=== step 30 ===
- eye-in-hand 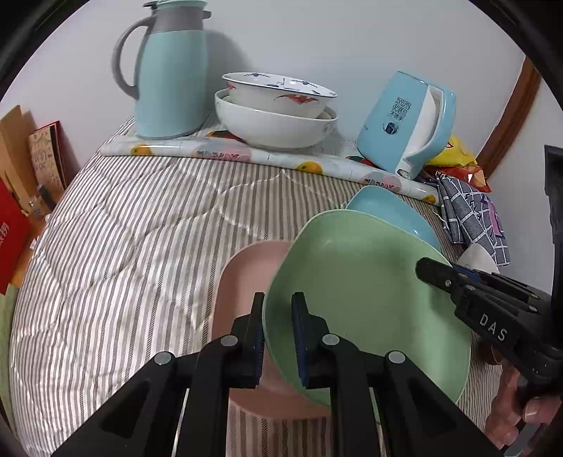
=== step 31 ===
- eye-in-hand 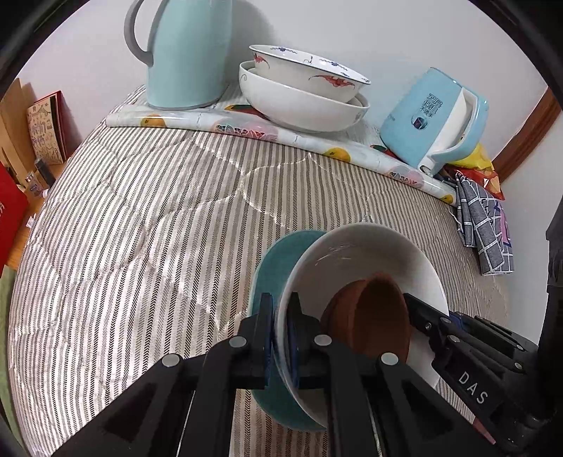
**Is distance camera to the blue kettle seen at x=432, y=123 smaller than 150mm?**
no

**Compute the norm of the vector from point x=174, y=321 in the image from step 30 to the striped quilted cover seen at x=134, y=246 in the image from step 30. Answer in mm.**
I'd say 90mm.

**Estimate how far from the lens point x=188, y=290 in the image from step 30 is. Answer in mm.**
173mm from the camera.

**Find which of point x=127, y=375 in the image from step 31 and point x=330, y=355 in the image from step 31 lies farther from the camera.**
I'd go with point x=127, y=375 in the image from step 31.

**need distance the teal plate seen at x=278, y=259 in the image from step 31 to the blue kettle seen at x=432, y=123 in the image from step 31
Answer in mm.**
I get 342mm.

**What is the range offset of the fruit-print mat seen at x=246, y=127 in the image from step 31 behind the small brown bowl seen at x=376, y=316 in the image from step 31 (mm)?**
My estimate is 105mm.

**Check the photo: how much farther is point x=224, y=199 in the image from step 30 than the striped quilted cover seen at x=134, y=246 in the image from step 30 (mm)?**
Roughly 56mm.

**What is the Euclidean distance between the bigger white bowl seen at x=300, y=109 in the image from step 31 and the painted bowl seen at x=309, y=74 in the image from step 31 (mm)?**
Best guess: 46mm.

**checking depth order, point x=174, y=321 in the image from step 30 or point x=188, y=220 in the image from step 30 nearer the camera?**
Point x=174, y=321 in the image from step 30 is nearer the lens.

